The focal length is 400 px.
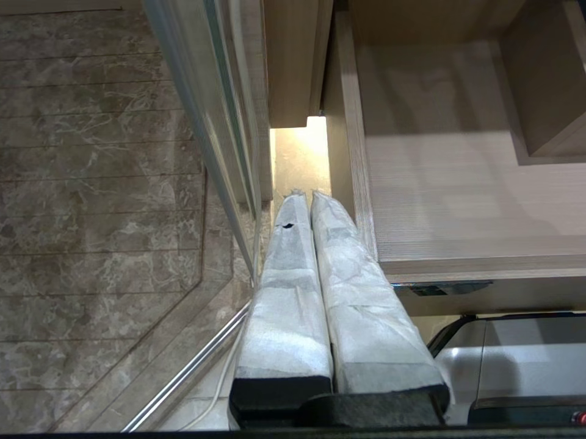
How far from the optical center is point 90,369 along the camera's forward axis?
0.568 feet

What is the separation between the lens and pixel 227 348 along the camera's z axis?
177 mm

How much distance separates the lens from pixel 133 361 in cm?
17.4

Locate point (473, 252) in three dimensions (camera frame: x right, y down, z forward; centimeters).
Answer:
(6.1, 1.1, 13.7)

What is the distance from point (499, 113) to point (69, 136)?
8.32 inches

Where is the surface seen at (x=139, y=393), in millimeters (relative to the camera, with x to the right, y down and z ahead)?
(-68, 77, 170)

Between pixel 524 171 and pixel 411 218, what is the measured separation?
0.04 m

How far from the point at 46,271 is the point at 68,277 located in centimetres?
1.2

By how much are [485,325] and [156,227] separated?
151 millimetres

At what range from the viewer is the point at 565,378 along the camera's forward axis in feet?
0.42

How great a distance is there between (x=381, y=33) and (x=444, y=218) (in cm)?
7.5

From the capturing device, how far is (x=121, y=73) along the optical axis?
0.23m

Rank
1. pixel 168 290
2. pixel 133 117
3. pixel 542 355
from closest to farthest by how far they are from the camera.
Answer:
1. pixel 542 355
2. pixel 168 290
3. pixel 133 117

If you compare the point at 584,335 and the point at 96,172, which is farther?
the point at 96,172

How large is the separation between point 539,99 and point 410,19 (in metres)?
0.05

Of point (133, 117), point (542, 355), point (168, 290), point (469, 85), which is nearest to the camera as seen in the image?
point (542, 355)

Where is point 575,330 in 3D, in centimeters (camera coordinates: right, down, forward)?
(9.1, 3.6, 13.1)

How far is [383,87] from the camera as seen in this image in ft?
0.51

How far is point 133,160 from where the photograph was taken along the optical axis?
0.21 m

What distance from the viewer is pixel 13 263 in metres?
0.19

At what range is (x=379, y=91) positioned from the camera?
0.503 ft

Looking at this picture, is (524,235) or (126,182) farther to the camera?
(126,182)

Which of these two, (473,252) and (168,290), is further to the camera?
(168,290)
